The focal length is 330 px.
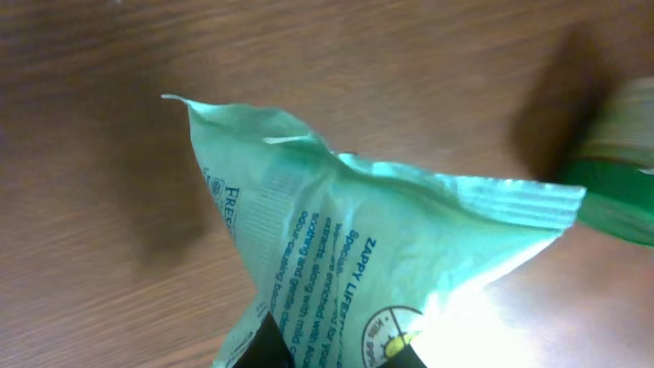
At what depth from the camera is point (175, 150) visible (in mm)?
163

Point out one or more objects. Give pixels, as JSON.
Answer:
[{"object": "partly cropped green packet", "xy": [410, 235]}]

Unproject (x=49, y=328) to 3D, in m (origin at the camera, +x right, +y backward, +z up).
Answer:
(-0.133, -0.159, -0.071)

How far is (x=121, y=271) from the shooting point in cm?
16.4

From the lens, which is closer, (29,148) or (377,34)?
(29,148)

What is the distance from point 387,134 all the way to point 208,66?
0.333 feet

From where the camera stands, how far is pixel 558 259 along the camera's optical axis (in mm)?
240

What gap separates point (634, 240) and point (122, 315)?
300mm

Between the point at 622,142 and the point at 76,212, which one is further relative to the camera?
the point at 622,142

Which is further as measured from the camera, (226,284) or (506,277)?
(506,277)

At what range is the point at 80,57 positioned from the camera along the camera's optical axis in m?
0.147

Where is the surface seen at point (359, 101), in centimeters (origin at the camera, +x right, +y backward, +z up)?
(1.9, -18.4, 4.5)

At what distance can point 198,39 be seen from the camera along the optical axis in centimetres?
15.8

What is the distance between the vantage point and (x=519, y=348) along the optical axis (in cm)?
24.3

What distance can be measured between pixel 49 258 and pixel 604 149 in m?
0.306

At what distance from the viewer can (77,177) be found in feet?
0.503

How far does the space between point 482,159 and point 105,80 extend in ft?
0.697

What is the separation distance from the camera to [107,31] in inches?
5.84
